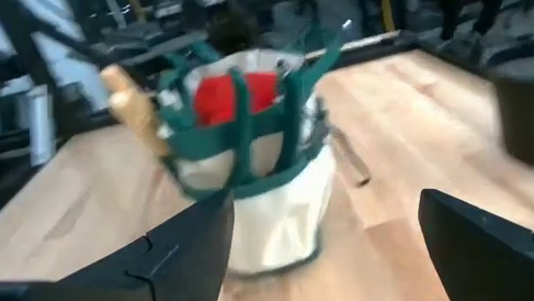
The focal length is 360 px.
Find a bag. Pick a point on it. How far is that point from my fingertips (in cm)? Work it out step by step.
Where the fingertips would meet: pixel (333, 200), depth ≈ 10.9 cm
Bag: pixel (260, 155), depth ≈ 23.7 cm
Forward = object depth - fingertip depth = 23.7 - 10.9 = 12.8 cm
Right of the fingertips ≈ -3.7 cm
Down from the fingertips ≈ -0.8 cm
Straight-line distance = √(forward² + right² + down²) = √(12.8² + (-3.7)² + (-0.8)²) = 13.3 cm
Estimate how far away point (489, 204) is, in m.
0.320
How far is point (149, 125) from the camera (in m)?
0.266
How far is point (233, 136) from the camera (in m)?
0.227
